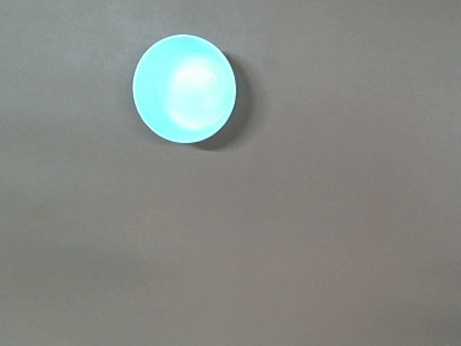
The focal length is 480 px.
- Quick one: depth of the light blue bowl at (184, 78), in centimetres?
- Estimated at 57.0cm.
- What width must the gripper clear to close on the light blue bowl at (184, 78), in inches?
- Approximately 4.6in.
